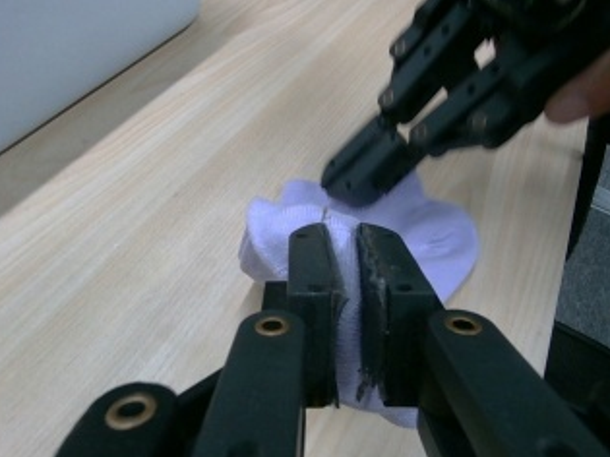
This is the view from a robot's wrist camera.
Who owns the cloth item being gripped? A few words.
Can't tell from the photo.
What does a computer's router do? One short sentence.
It forwards data between networks.
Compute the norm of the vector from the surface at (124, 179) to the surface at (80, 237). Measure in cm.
About 3.8 cm.
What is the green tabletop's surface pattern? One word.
Woodgrain
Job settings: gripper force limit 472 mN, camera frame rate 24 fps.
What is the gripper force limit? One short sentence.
The gripper force limit is 472 mN.
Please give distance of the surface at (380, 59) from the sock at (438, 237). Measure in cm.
About 16.2 cm.
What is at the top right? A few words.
Another black robotic gripper.
